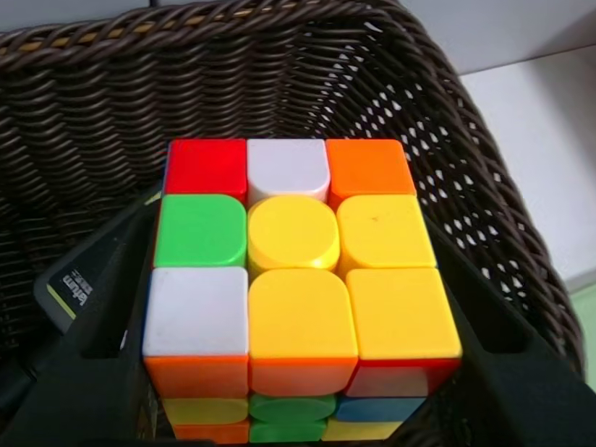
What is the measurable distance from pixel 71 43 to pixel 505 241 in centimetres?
18.3

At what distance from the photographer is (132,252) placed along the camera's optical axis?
102mm

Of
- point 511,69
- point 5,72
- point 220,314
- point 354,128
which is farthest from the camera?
point 511,69

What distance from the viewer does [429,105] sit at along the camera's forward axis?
0.209m

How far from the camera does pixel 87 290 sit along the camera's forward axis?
18.7 centimetres

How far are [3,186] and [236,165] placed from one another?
15.8cm

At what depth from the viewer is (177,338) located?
8.1 centimetres

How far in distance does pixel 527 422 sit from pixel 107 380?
0.218 feet

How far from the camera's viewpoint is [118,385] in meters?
0.073

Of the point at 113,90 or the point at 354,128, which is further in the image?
the point at 354,128

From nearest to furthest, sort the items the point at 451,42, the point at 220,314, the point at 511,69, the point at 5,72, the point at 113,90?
1. the point at 220,314
2. the point at 5,72
3. the point at 113,90
4. the point at 451,42
5. the point at 511,69

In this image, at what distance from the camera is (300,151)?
0.112 m

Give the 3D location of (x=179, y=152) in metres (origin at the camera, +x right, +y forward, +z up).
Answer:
(-0.028, 0.107, 0.017)

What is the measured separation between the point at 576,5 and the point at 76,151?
0.334 meters

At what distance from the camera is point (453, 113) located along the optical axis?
203 millimetres

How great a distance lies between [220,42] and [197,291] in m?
0.138

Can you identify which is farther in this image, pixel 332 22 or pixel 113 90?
pixel 332 22

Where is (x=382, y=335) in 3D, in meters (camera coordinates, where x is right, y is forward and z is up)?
(0.015, 0.087, -0.021)

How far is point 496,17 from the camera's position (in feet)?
1.004

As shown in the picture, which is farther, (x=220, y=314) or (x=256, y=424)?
(x=256, y=424)

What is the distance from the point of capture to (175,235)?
0.307 ft

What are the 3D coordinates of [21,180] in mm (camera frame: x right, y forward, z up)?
(-130, 205, 20)

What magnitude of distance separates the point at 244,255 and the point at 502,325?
0.175 feet
